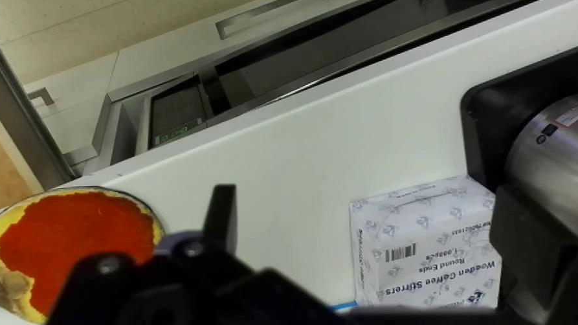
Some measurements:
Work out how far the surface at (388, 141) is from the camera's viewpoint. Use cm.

about 36.4 cm

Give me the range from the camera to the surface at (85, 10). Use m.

about 1.042 m

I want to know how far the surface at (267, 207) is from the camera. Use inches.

about 14.3 in

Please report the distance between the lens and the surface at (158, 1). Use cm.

about 107.3 cm

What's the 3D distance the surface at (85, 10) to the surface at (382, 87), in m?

about 0.918 m

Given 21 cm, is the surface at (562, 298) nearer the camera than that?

yes

